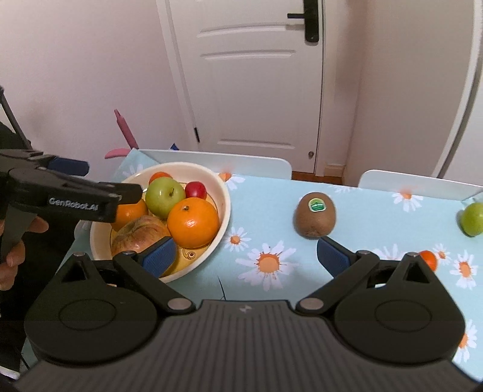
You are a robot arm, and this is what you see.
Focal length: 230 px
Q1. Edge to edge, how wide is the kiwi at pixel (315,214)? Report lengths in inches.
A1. about 2.0 in

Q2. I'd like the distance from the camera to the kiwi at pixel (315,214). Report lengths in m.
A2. about 0.248 m

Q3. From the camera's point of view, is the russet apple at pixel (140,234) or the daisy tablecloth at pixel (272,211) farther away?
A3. the daisy tablecloth

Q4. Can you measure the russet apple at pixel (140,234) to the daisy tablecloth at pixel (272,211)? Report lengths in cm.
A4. about 17.2 cm

